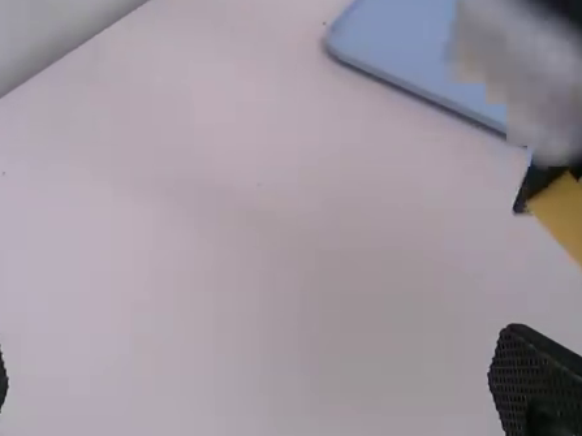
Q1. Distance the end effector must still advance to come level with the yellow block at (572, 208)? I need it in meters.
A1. 0.091

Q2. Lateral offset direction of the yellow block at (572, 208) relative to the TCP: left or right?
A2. right

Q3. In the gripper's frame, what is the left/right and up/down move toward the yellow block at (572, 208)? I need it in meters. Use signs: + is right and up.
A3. 0.120, -0.022

